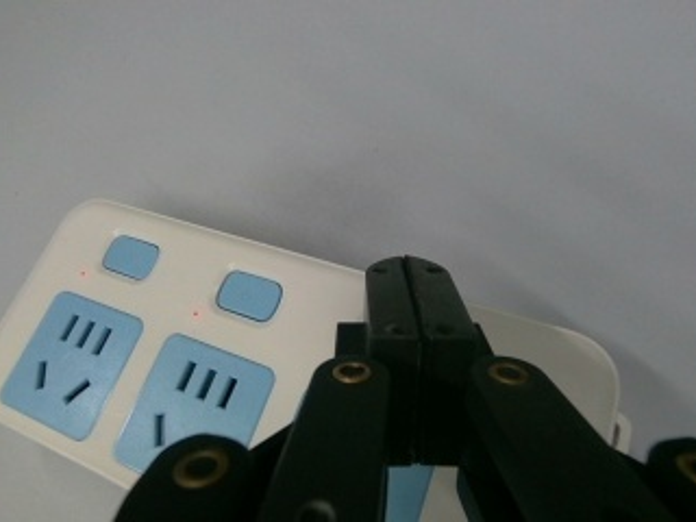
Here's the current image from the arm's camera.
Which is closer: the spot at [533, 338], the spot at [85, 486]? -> spot at [533, 338]
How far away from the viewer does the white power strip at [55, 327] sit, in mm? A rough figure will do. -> 138
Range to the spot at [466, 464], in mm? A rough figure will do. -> 69
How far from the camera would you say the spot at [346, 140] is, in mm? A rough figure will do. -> 175
